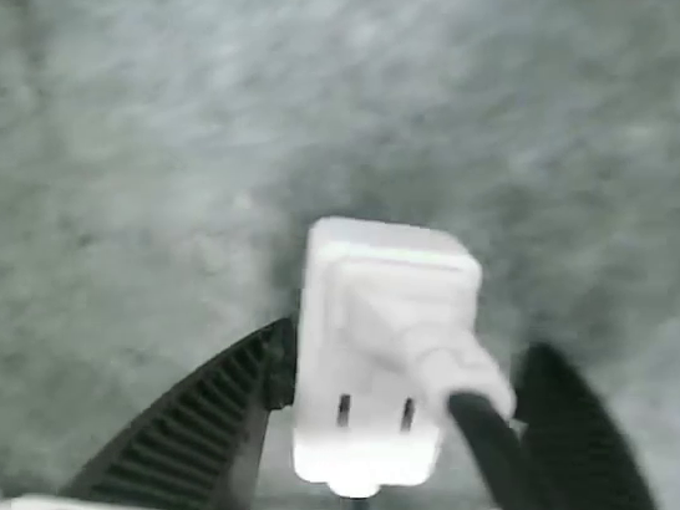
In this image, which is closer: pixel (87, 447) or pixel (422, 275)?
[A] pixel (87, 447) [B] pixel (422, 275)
B
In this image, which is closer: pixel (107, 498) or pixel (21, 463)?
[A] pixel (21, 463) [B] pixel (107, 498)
B
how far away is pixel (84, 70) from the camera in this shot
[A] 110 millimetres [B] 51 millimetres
A
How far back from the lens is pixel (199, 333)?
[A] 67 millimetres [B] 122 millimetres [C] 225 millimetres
B
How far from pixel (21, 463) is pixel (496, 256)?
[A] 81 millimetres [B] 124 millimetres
B
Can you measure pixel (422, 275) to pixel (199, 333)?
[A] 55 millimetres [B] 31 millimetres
A
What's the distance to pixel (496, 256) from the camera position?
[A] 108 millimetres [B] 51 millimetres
A
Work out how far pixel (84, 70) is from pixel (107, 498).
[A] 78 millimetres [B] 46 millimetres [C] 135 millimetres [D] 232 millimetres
A
